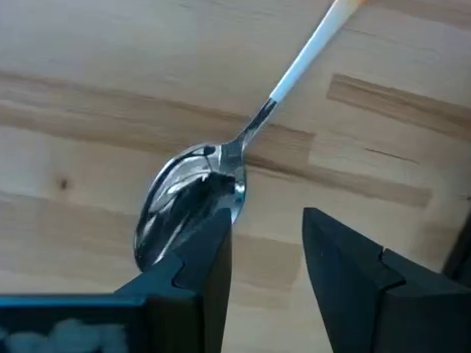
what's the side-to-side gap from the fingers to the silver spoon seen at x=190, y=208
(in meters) About 0.035 m left.
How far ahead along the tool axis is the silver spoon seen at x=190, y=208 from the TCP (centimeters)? Still 3.7 cm.
